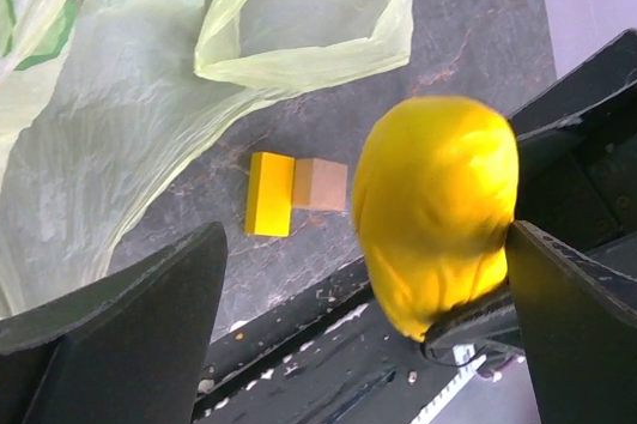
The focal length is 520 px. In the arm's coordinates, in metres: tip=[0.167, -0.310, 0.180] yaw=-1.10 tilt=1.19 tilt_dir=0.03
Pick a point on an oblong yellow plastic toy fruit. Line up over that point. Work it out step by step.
Oblong yellow plastic toy fruit: at (436, 179)
Where the gripper would land: (365, 235)
Gap right in the picture: about -0.007 m, ignoring height (the point only appears right of the landing spot because of the viewpoint)
Gap up in the picture: about 0.013 m
Picture right, in the arm's axes = (cos(yaw), sin(yaw)) = (cos(-1.10), sin(-1.10)) = (0.454, -0.891)
Picture up, in the arm's axes = (-sin(yaw), cos(yaw)) = (0.891, 0.454)
Move = gap right * picture right + gap up * picture up = -0.007 * (0.454, -0.891) + 0.013 * (0.891, 0.454) = (0.008, 0.012) m
Target = tip + move = (0.167, -0.310) + (0.008, 0.012) = (0.175, -0.298) m
Distance to move = sqrt(0.008^2 + 0.012^2) = 0.014 m
Lined up before the move (within 0.02 m)? 0.014 < 0.02, so yes
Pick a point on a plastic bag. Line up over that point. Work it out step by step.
Plastic bag: at (270, 19)
Where the gripper would land: (365, 235)
Gap right in the picture: about 0.068 m, ignoring height (the point only appears left of the landing spot because of the viewpoint)
Gap up in the picture: about 0.128 m
Picture right, in the arm's axes = (cos(yaw), sin(yaw)) = (cos(-1.10), sin(-1.10)) = (0.454, -0.891)
Picture up, in the arm's axes = (-sin(yaw), cos(yaw)) = (0.891, 0.454)
Move = gap right * picture right + gap up * picture up = 0.068 * (0.454, -0.891) + 0.128 * (0.891, 0.454) = (0.145, -0.002) m
Target = tip + move = (0.167, -0.310) + (0.145, -0.002) = (0.312, -0.312) m
Distance to move = sqrt(0.145^2 + (-0.002)^2) = 0.145 m
Lined up before the move (within 0.02 m)? 0.145 >= 0.02, so no
